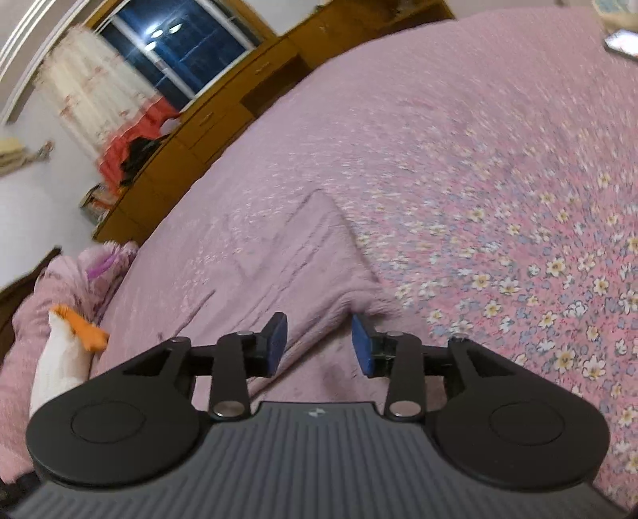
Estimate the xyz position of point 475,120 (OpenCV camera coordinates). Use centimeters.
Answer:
(15.3, -12.5, 24.5)

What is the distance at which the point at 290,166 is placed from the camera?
50.9cm

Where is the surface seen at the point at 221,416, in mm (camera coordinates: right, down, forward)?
(-21, 35, 52)

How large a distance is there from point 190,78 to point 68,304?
259.2 cm

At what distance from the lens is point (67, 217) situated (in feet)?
6.650

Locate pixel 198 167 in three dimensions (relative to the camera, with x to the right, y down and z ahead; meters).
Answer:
(-1.050, -0.687, 2.343)

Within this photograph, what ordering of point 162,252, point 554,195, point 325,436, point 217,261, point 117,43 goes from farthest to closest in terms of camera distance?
1. point 117,43
2. point 162,252
3. point 217,261
4. point 554,195
5. point 325,436

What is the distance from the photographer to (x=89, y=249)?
1.327 m

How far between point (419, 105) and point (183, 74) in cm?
311.0

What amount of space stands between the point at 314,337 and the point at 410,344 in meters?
0.114

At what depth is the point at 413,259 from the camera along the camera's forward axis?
0.642 feet

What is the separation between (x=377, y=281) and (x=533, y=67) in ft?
1.045

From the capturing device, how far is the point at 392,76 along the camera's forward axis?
50.4 centimetres

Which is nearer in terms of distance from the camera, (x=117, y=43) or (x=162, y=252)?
(x=162, y=252)

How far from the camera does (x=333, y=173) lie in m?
0.370

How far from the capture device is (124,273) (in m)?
1.418

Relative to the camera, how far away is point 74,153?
2169 millimetres

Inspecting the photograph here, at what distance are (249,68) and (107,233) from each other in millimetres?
1973

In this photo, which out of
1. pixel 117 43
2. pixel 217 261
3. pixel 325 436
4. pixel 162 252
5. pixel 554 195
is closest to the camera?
pixel 325 436

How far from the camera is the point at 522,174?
171 millimetres

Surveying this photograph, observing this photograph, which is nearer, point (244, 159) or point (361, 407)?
point (361, 407)

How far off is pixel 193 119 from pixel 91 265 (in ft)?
5.080
